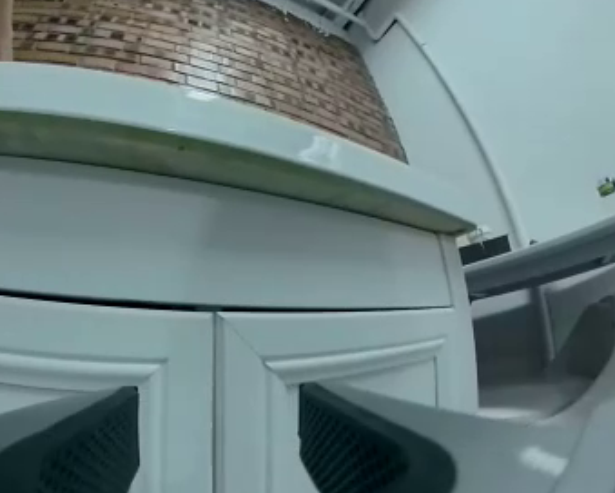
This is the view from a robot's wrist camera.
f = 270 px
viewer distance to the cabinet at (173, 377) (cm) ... 13.4
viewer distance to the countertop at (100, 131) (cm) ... 11.5
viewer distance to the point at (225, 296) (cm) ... 16.9
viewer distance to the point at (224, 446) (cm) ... 14.1
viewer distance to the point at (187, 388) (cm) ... 13.8
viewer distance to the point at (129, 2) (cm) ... 76.2
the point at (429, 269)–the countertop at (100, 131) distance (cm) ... 34.1
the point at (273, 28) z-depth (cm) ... 126.6
